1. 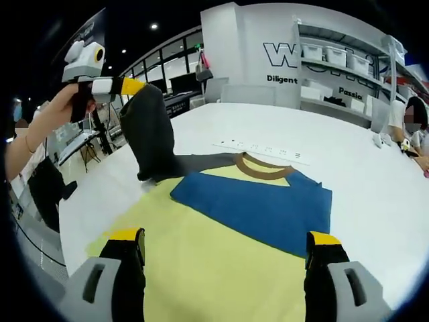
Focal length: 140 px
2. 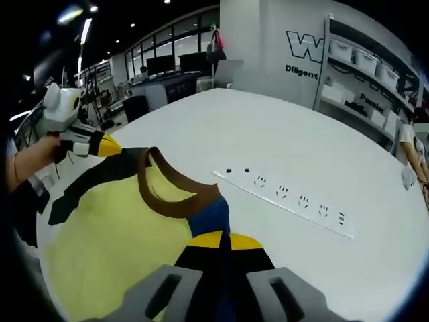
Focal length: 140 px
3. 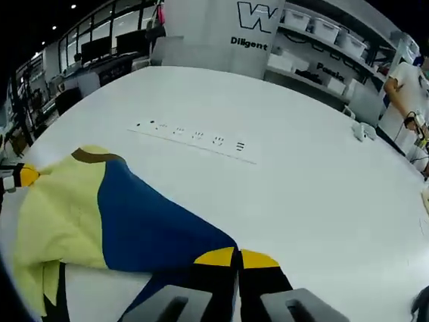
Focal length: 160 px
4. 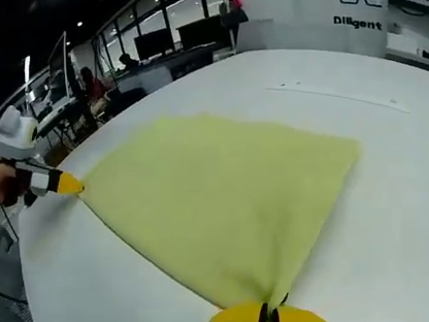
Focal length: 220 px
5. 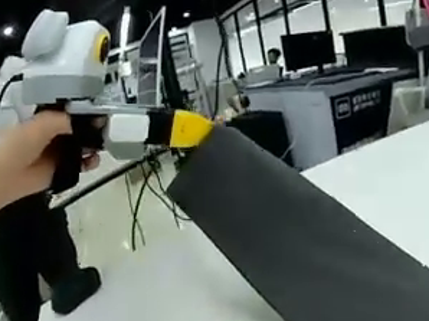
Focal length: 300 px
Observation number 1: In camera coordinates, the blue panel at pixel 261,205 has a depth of 9 in.
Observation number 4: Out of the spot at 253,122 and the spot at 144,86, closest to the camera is the spot at 253,122.
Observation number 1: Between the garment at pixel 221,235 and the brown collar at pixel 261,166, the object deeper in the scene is the brown collar.
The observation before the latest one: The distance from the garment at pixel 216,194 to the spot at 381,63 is 31 in.
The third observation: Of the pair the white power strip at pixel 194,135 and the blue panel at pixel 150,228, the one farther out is the white power strip.
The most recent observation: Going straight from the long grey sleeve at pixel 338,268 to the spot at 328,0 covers 175 in.
